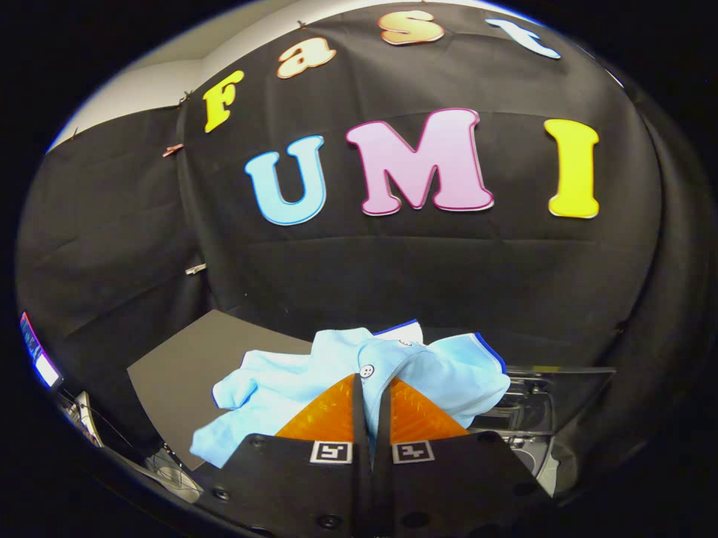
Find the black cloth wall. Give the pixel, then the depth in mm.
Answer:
[428,269], 703 mm

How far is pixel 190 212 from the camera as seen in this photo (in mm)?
1012

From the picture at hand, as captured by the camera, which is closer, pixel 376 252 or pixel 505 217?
pixel 505 217

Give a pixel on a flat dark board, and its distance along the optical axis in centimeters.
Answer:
(188, 366), 33.5 centimeters

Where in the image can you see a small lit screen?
(41, 359)

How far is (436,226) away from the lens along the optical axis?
2.096 feet

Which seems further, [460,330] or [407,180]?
[460,330]

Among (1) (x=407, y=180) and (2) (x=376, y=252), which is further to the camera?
(2) (x=376, y=252)

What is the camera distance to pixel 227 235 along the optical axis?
3.276ft

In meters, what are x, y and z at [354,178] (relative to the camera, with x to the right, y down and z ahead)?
(-0.016, -0.309, 0.668)

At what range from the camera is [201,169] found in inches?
35.37

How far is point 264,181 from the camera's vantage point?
79.4 centimetres

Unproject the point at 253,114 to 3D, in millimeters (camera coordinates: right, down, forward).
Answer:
(-430, -699, 683)

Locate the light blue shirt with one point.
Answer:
[307,380]

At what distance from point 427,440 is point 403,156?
680 mm

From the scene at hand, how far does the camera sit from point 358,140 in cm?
60.7

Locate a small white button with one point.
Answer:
[366,371]

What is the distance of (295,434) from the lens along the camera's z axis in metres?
0.07

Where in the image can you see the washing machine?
(525, 418)

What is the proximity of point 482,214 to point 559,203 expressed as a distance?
24.1 cm

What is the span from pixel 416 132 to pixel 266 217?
24.98 inches

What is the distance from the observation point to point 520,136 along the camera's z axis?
424 mm

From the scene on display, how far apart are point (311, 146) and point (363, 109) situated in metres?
0.22
